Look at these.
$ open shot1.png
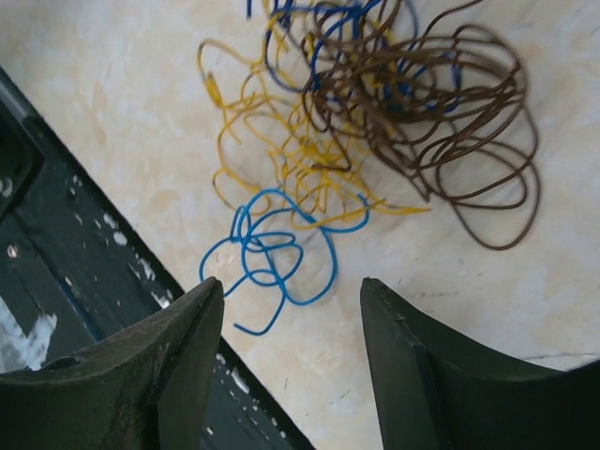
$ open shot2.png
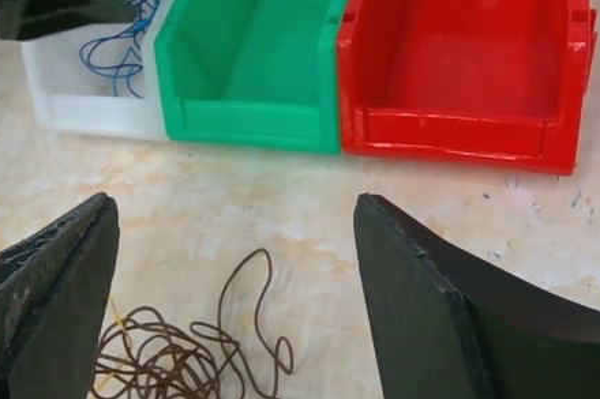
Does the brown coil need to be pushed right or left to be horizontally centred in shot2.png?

right

